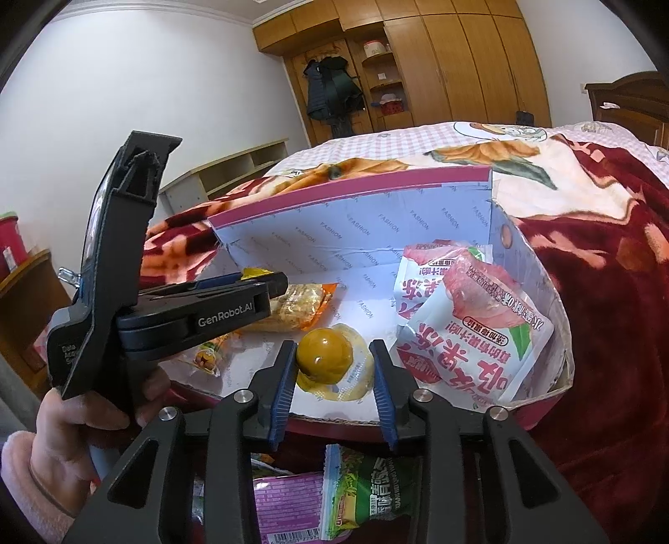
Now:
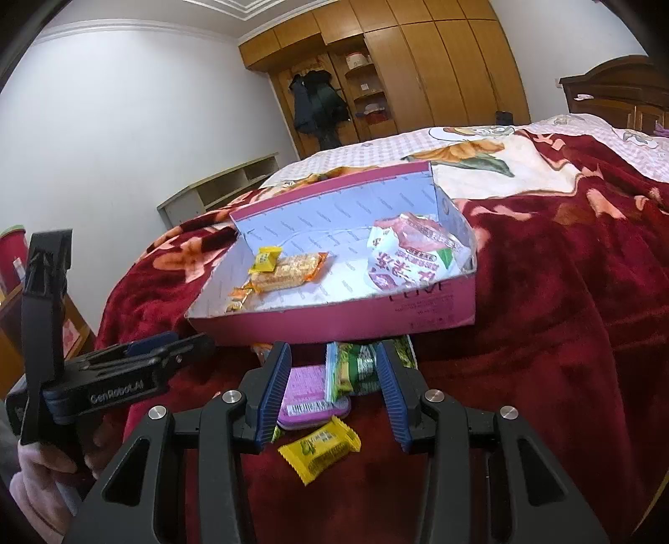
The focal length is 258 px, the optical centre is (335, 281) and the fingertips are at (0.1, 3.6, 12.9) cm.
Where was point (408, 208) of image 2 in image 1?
[451, 230]
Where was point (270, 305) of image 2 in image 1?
[252, 354]
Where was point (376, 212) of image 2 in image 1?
[405, 230]
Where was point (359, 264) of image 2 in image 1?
[378, 308]
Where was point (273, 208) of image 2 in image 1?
[262, 215]
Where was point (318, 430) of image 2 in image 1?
out of view
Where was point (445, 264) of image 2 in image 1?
[519, 352]
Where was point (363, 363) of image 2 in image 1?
[378, 504]
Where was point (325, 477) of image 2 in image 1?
out of view
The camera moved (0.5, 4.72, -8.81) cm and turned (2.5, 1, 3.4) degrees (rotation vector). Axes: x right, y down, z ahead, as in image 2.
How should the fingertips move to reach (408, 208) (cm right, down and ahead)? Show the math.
Match in image 1: (451, 230)
Lens distortion: too large to triangulate
Estimated depth: about 29.4 cm
Right of the camera: about 8.8 cm
Down from the camera: about -8.8 cm
Offset = (right, down, depth) - fingertips = (8.8, -8.8, 29.4) - (0.1, 3.6, 12.9) = (8.7, -12.4, 16.5) cm
Between the fingers? no
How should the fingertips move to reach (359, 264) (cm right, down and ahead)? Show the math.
Match in image 1: (378, 308)
Lens distortion: small
Without the rotation = (378, 308) rotated by (-2.5, -1, -3.4) degrees = (375, 317)
Shift in y = 317 - 264 = 53 px
Pixels from centre = 317 - 281 = 36 px
Depth = (focal length * move down - pixels from centre * move ahead) / shift = (258 * 4.72 - 36 * (-8.81)) / 53 = (1217.76 - (-317.16)) / 53 = 1534.92 / 53 = 29.0 cm
Right of the camera = (x - centre x) * depth / focal length = (359 - 335) * 29.0 / 258 = 2.7 cm
Down from the camera = (y - centre y) * depth / focal length = (264 - 281) * 29.0 / 258 = -1.9 cm
Offset = (right, down, depth) - fingertips = (2.7, -1.9, 29.0) - (0.1, 3.6, 12.9) = (2.6, -5.5, 16.1) cm
Between the fingers? no
